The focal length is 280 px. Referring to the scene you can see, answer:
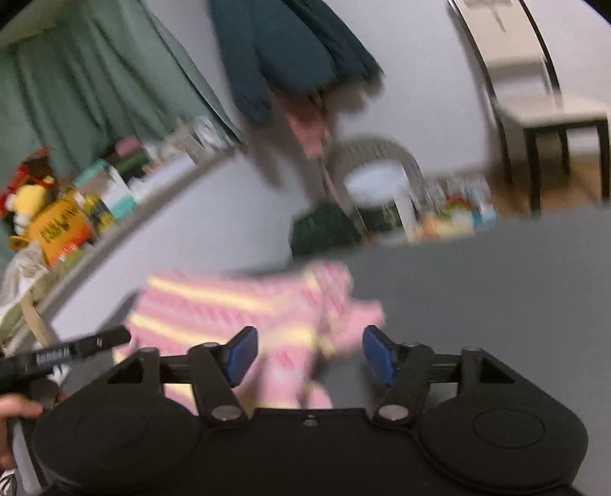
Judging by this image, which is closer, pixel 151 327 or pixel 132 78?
pixel 151 327

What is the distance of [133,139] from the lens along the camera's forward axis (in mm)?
1006

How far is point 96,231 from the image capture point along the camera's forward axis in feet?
1.876

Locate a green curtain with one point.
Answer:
(95,88)

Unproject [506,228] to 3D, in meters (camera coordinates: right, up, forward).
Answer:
(0.182, 0.034, 0.218)

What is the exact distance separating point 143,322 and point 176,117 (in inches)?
35.88

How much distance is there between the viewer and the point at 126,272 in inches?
23.70

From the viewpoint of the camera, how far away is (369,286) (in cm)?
24.9

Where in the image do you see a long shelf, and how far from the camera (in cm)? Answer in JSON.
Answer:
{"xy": [160, 198], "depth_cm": 71.6}

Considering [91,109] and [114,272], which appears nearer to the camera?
[114,272]

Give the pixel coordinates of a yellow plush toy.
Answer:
(23, 198)

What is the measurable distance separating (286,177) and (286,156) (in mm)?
117

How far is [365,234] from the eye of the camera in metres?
1.148

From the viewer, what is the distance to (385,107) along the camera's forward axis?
1.095m

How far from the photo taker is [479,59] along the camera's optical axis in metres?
0.732

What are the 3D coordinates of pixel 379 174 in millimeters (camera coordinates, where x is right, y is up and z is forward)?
(262, 348, 1035)

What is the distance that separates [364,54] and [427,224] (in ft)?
2.342

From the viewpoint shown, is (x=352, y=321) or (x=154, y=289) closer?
(x=352, y=321)

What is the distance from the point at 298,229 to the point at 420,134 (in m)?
0.721

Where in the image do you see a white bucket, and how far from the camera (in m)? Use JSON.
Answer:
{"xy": [378, 198], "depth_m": 0.962}

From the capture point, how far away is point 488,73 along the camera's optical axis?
742 mm
